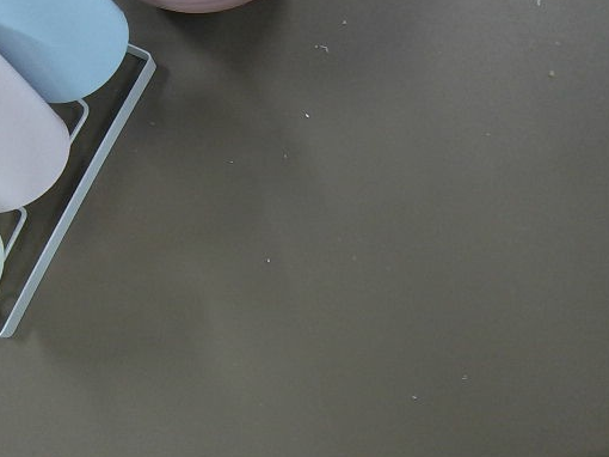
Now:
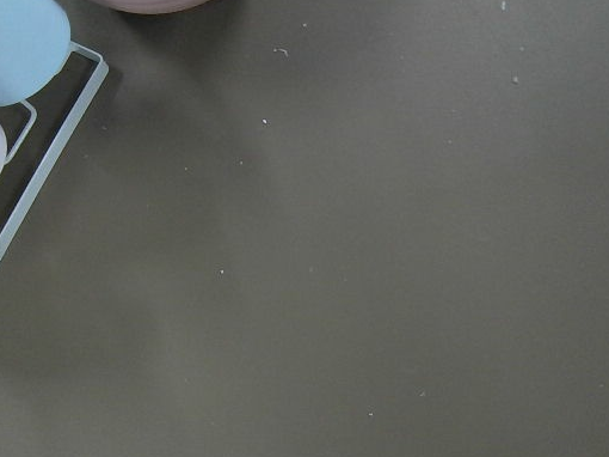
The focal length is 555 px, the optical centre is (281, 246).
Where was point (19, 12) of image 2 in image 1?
[85, 13]
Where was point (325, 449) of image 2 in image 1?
[369, 430]
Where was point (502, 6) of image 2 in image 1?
[537, 2]
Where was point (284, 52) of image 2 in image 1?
[325, 48]
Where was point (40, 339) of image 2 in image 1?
[94, 325]
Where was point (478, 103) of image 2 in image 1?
[515, 96]
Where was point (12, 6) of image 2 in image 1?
[79, 7]
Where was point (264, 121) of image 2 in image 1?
[306, 115]
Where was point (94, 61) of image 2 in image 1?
[143, 59]
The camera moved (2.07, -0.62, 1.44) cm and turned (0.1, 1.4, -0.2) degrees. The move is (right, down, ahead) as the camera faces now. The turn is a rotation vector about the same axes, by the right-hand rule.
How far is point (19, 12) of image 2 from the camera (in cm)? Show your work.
In image 1: (85, 13)
Lens distortion: small
Corrected for the turn = (85, 13) rotated by (-0.1, -1.4, 0.2) degrees = (71, 11)
Disparity in x = 71 − 19 = 52 px
Pixels from centre = 71 − 281 = -210 px
Depth = (focal length × move right − pixels from centre × move ahead) / disparity = (555 × 2.07 − (-210) × 1.44) / 52 = (1148.85 − (-302.4)) / 52 = 1451.25 / 52 = 27.9 cm
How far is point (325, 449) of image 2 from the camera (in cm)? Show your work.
In image 1: (369, 430)
Lens distortion: small
Corrected for the turn = (369, 430) rotated by (-0.1, -1.4, 0.2) degrees = (355, 431)
Disparity in x = 355 − 325 = 30 px
Pixels from centre = 355 − 281 = 74 px
Depth = (focal length × move right − pixels from centre × move ahead) / disparity = (555 × 2.07 − 74 × 1.44) / 30 = (1148.85 − 106.56) / 30 = 1042.29 / 30 = 34.7 cm
